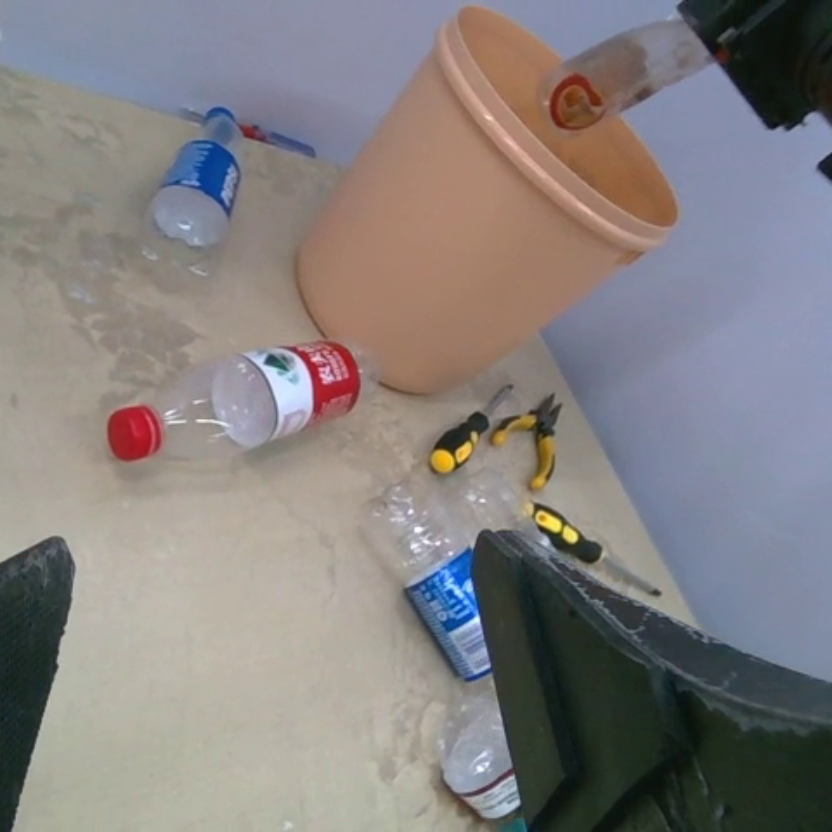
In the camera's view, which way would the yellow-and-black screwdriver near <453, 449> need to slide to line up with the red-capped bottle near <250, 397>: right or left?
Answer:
left
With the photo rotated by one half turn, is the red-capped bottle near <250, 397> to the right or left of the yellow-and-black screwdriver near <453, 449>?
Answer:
right
